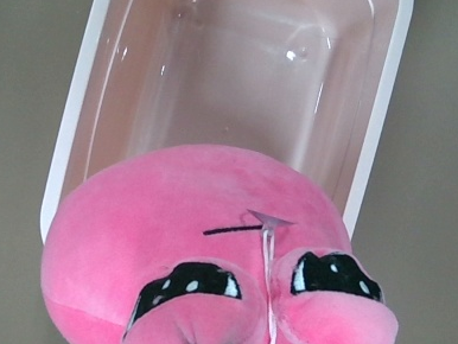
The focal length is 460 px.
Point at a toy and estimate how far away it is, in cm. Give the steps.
Pixel: (208, 248)
Edges: (43, 262), (367, 275)
Span in the image = √((367 - 43)² + (275 - 262)²) = 324 px
Physical span ≈ 16.0 cm
Distance from the camera = focal length × physical span / span in the image = 460 × 16.0 / 324 = 22.7 cm
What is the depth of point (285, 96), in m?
0.491
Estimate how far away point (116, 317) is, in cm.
21.2
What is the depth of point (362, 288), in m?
0.196
